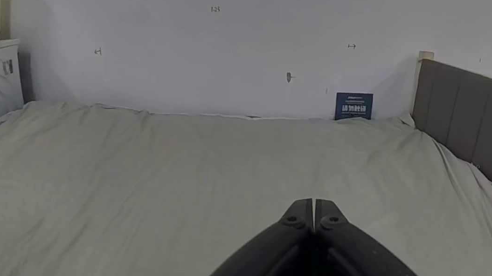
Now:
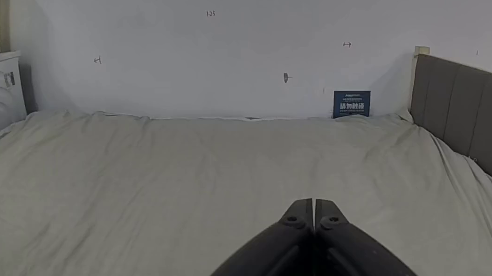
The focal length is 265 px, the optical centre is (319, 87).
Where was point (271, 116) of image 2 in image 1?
[272, 115]
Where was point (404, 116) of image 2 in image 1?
[406, 120]
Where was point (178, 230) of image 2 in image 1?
[177, 228]
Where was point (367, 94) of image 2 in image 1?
[369, 97]
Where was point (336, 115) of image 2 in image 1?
[338, 116]
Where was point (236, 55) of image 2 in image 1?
[239, 52]
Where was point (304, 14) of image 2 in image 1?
[310, 14]
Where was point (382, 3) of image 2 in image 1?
[388, 6]
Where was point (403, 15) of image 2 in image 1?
[408, 19]
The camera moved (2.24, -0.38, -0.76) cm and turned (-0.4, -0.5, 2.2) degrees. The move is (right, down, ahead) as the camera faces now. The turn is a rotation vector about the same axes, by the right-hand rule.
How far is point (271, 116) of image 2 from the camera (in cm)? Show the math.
In image 1: (272, 115)
Lens distortion: small
With the camera's turn undone = (272, 115) rotated by (0.4, 0.5, -2.2) degrees = (275, 115)
Disparity in x = 275 − 271 = 4 px, too small to triangulate
Depth ≈ 121.6 cm
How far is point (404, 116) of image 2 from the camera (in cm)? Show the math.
In image 1: (406, 120)
Lens distortion: small
With the camera's turn undone = (406, 120) rotated by (0.4, 0.5, -2.2) degrees = (410, 115)
Disparity in x = 410 − 404 = 6 px, too small to triangulate
Depth ≈ 116.6 cm
